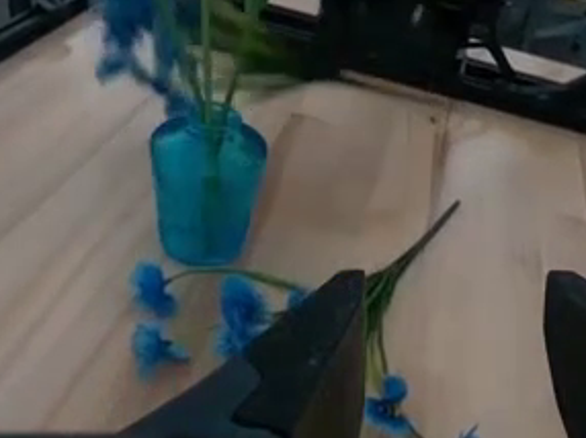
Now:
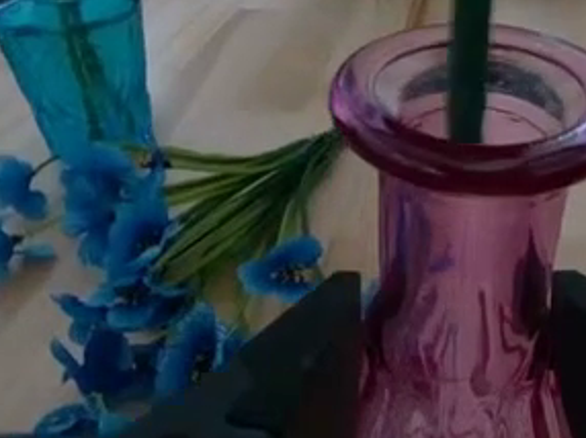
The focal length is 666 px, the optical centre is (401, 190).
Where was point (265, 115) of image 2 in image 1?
[331, 236]
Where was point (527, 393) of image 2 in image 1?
out of view
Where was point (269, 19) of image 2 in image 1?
[321, 129]
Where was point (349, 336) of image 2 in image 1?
on the gripper
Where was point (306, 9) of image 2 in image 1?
[350, 122]
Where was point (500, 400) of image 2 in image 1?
out of view
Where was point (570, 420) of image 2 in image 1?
on the gripper
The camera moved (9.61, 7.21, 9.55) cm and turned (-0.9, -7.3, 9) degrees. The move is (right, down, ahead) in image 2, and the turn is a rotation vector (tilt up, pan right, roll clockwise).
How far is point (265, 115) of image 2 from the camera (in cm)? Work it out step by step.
In image 1: (331, 236)
Lens distortion: small
Without the rotation = (331, 236) rotated by (0.9, 7.3, -9) degrees = (423, 229)
Parallax in x = 423 - 265 = 158 px
Pixels from centre = 423 - 401 = 22 px
Depth = (focal length * move right - pixels from centre * move ahead) / parallax = (666 * 9.61 - 22 * 9.55) / 158 = (6400.26 - 210.1) / 158 = 6190.16 / 158 = 39.2 cm
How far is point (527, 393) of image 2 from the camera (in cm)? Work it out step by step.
In image 1: out of view, so can't triangulate
Estimated depth ~ 10.4 cm
